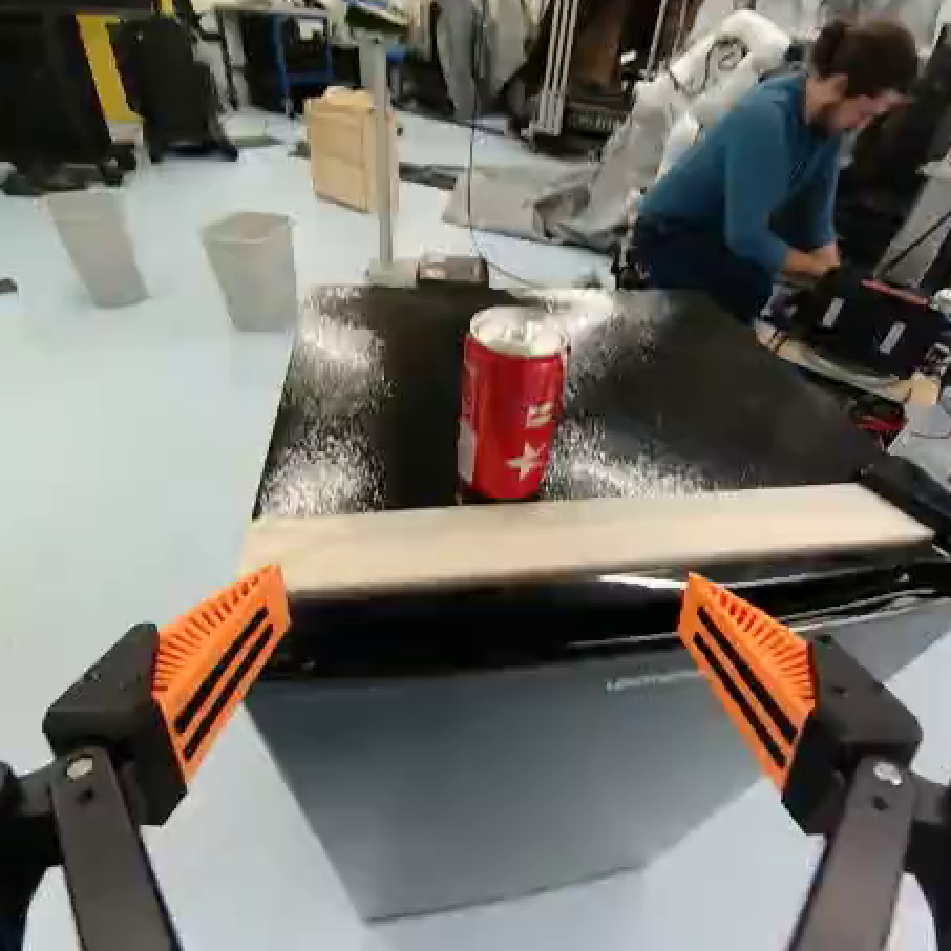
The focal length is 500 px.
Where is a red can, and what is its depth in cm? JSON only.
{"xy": [515, 357], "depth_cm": 25.7}
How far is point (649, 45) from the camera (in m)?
4.150
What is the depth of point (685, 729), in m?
0.381
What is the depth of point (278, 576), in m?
0.173
